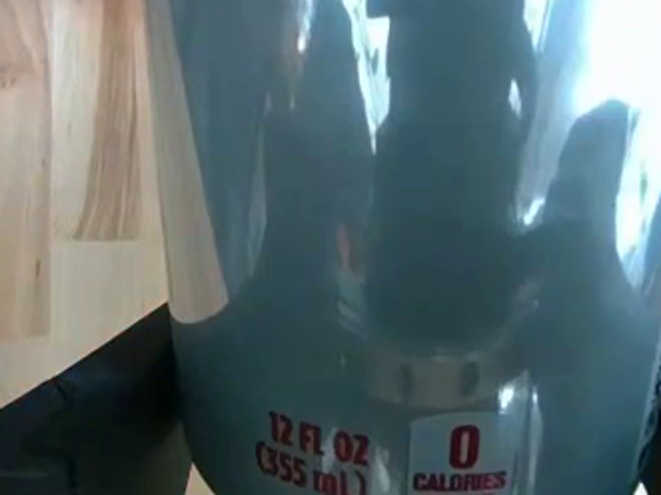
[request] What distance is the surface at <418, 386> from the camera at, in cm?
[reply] 6.8 centimetres
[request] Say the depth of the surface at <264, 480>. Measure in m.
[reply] 0.078 metres
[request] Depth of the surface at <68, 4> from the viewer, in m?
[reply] 0.382 metres
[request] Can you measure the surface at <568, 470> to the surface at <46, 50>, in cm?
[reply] 36.8 centimetres
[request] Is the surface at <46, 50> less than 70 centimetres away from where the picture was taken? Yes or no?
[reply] yes
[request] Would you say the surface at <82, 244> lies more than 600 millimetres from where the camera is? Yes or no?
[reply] no
